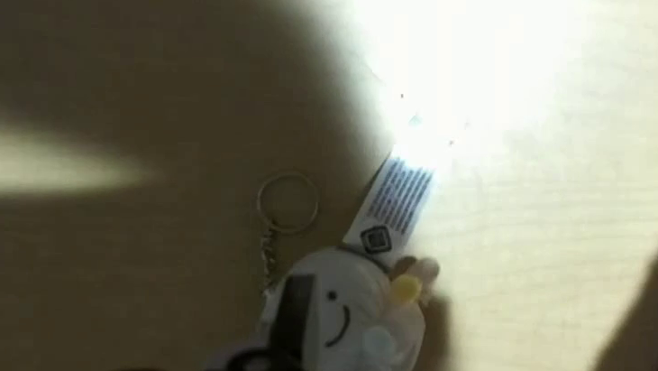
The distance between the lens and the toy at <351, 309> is 25.5 centimetres.
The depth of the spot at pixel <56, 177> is 29.4 centimetres.
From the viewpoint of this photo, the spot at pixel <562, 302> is 31.6 centimetres away.
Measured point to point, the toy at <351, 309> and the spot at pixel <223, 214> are 8.0 centimetres apart.
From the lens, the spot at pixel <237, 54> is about 29.2 centimetres away.
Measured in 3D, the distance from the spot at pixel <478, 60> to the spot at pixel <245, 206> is 12.4 centimetres.
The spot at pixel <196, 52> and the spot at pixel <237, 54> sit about 1.7 centimetres from each other.
